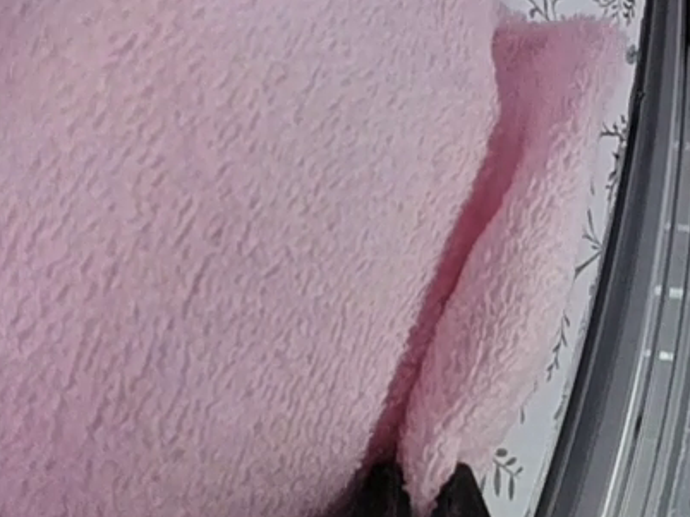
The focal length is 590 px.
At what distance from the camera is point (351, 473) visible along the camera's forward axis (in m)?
0.087

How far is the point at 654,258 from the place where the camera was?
216 millimetres

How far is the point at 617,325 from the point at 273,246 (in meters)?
0.173

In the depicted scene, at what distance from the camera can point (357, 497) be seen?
8.7 cm

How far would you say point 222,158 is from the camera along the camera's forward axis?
72 millimetres

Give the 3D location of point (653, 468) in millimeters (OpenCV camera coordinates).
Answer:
(119, 87, 201)

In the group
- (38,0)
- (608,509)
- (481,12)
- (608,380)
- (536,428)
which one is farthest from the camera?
(608,380)

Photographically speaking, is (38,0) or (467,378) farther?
(467,378)

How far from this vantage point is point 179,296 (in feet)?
0.223

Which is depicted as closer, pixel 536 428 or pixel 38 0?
pixel 38 0

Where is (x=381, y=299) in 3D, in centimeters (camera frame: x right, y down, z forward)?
(0.6, 0.7, 9.3)

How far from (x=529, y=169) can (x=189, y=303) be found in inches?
2.65

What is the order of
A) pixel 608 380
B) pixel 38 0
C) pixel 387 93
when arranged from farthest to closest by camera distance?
pixel 608 380 → pixel 387 93 → pixel 38 0

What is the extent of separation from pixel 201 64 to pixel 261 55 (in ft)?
0.033

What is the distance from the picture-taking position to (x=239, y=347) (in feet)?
0.242

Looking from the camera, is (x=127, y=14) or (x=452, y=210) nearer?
(x=127, y=14)

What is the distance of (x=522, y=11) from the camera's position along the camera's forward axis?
0.156m

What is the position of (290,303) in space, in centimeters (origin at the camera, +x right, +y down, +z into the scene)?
(-0.7, 0.6, 8.0)

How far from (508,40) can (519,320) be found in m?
0.064

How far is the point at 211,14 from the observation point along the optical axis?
2.71 inches

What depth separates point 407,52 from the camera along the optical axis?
0.098m
